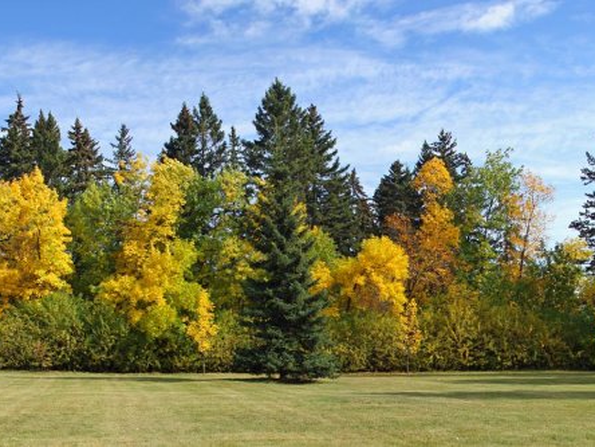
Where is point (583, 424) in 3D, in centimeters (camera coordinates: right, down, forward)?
(531, 374, 1442)

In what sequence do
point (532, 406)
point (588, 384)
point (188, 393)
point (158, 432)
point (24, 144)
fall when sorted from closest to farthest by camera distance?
1. point (158, 432)
2. point (532, 406)
3. point (188, 393)
4. point (588, 384)
5. point (24, 144)

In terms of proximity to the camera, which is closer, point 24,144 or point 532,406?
point 532,406

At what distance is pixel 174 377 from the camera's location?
1430 inches

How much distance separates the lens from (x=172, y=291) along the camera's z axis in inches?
1576

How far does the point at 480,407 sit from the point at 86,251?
115 feet

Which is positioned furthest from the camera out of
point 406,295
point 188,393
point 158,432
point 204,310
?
point 406,295

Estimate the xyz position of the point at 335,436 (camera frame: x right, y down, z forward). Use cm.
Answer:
(65, 368, 1308)

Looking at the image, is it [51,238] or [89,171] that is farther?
[89,171]

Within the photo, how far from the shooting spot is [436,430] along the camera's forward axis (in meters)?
13.6

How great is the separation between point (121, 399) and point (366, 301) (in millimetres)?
27289

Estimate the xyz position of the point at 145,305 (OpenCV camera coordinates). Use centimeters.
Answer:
(-828, 445, 4045)

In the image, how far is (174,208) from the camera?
43010 mm

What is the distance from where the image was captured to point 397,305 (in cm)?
4478

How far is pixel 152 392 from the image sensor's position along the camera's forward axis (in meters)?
24.3

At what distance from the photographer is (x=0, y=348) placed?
134 ft

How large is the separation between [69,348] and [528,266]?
106ft

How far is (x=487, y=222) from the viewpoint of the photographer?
184ft

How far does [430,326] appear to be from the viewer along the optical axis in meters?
45.5

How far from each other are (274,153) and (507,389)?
31438mm

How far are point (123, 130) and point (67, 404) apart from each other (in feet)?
186

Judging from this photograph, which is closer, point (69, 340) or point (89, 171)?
point (69, 340)

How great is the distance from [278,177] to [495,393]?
28.3 m
